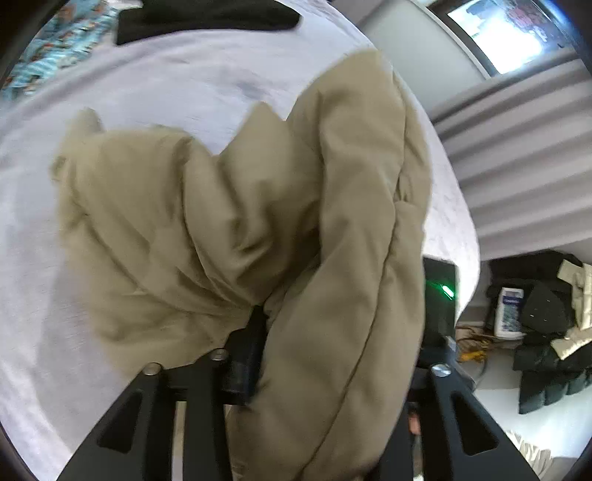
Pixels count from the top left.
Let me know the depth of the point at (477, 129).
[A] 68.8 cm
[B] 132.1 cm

[A] 68.8 cm

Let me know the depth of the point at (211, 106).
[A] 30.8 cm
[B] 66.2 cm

[A] 30.8 cm

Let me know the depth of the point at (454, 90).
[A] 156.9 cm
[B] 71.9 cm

[B] 71.9 cm

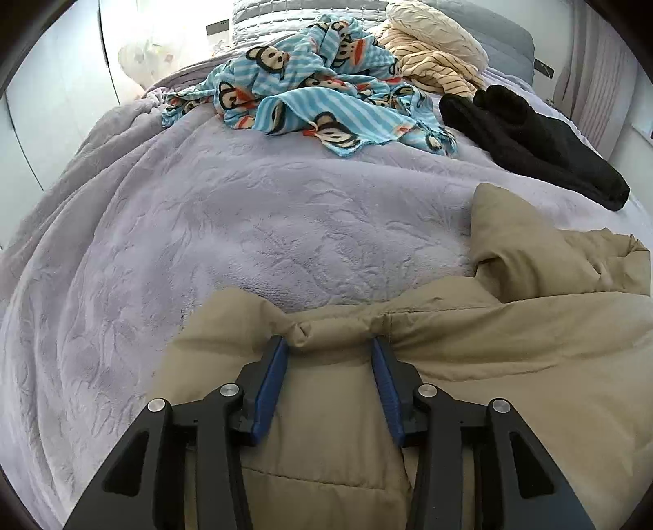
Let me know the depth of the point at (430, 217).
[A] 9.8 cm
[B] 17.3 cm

[B] 17.3 cm

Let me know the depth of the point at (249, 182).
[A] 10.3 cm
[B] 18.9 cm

[B] 18.9 cm

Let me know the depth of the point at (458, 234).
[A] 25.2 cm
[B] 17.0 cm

[B] 17.0 cm

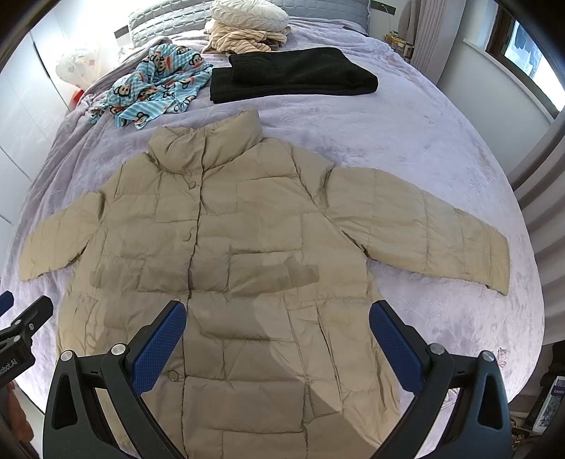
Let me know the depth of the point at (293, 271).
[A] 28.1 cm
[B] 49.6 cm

[A] 28.1 cm

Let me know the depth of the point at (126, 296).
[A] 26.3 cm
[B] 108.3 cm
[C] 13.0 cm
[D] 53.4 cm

[A] 26.3 cm

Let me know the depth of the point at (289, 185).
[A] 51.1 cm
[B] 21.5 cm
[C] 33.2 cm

[C] 33.2 cm

